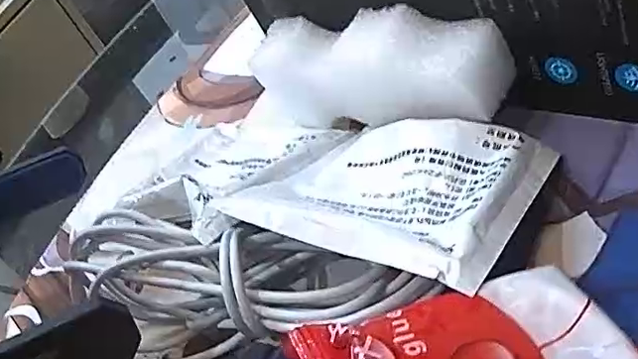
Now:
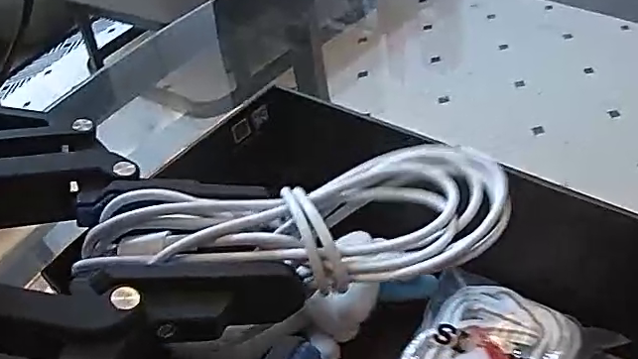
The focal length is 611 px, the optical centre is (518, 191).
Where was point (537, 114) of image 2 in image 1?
out of view
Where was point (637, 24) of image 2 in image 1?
out of view
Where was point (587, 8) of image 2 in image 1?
out of view
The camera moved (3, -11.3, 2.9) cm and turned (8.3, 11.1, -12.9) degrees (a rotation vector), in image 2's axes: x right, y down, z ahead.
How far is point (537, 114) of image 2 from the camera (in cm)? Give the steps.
Match in image 1: out of view, so can't triangulate
Depth ≈ 36.1 cm
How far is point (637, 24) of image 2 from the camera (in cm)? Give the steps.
Match in image 1: out of view, so can't triangulate
Depth ≈ 45.6 cm
